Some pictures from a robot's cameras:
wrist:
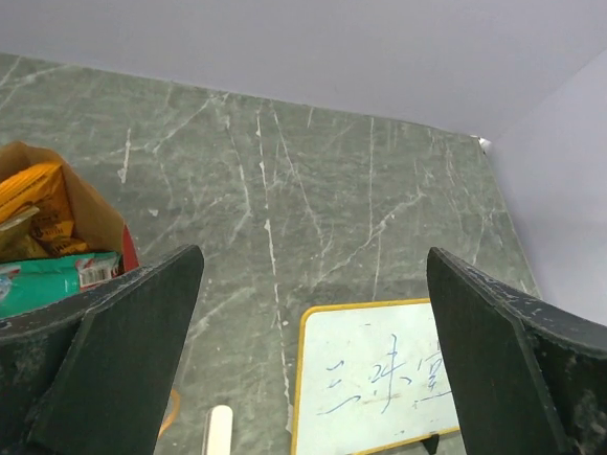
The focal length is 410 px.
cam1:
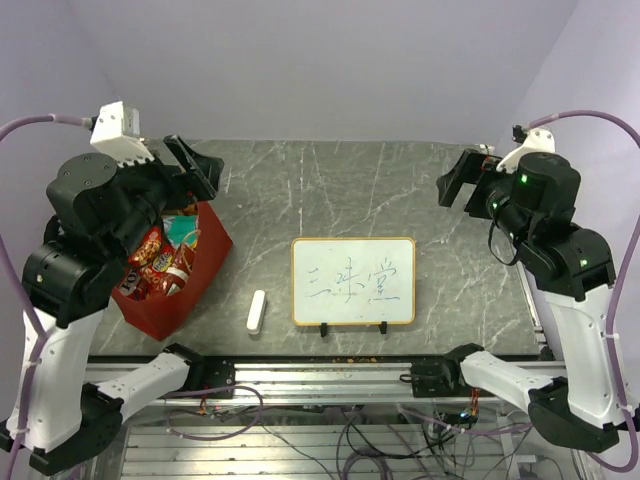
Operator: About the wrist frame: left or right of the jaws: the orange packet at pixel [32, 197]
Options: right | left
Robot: left
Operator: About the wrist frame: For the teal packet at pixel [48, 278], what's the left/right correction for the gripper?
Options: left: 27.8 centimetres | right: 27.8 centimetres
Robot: left: 27.8 centimetres
